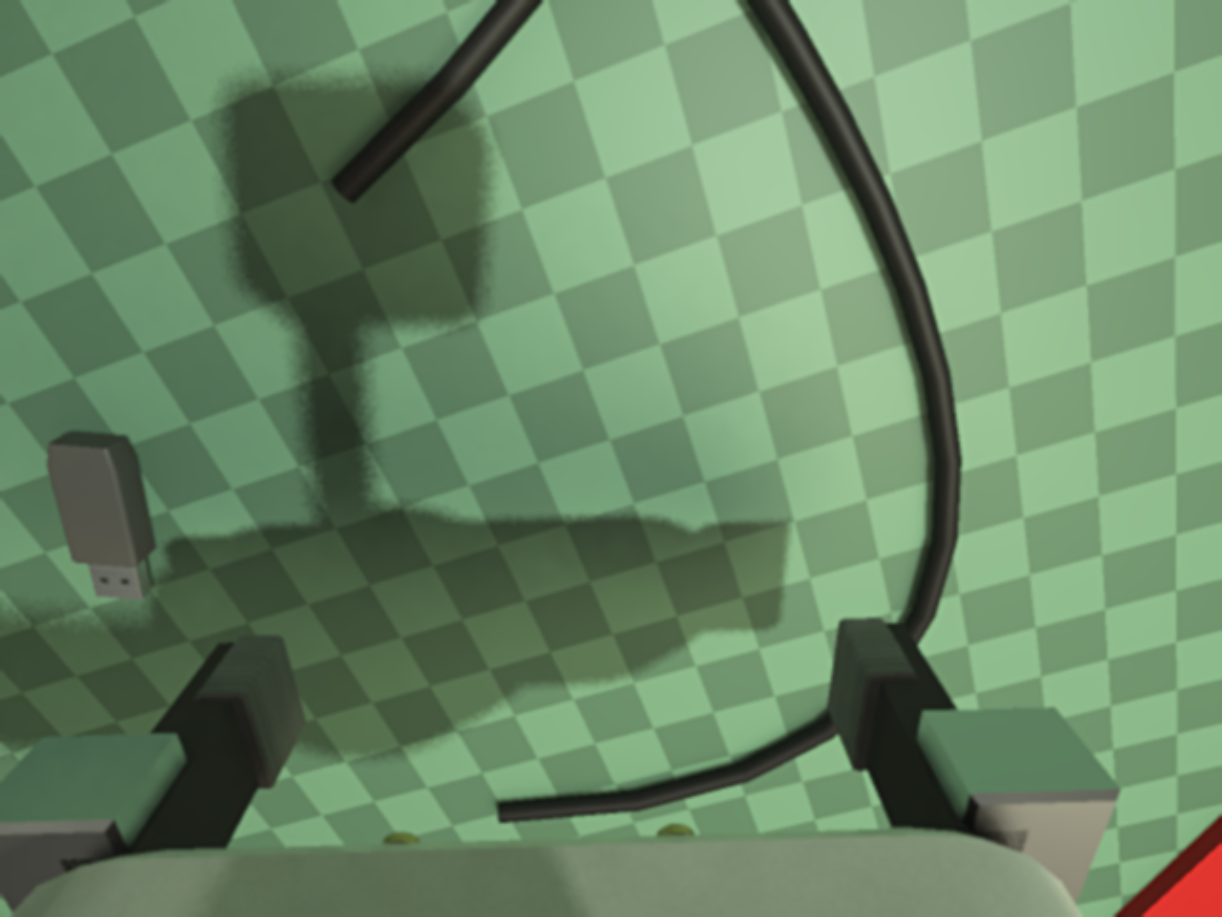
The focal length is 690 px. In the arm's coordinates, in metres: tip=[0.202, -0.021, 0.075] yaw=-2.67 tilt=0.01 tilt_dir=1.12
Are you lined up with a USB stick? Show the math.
USB stick: pixel (104, 511)
Going straight down, the gripper lands at: (574, 537)
Offset right in the picture ≈ -0.114 m
Offset up in the picture ≈ 0.016 m
Picture right, in the arm's axes = (cos(yaw), sin(yaw)) = (cos(-2.67), sin(-2.67)) = (-0.891, -0.454)
Picture up, in the arm's axes = (-sin(yaw), cos(yaw)) = (0.454, -0.891)
Move = offset right · picture right + offset up · picture up = -0.114 · (-0.891, -0.454) + 0.016 · (0.454, -0.891) = (0.109, 0.038) m
Goal = tip + move = (0.202, -0.021) + (0.109, 0.038) = (0.311, 0.017) m
Distance to move = √(0.109² + 0.038²) = 0.115 m
Lined up (within 0.02 m)? 0.115 ≥ 0.02, so no
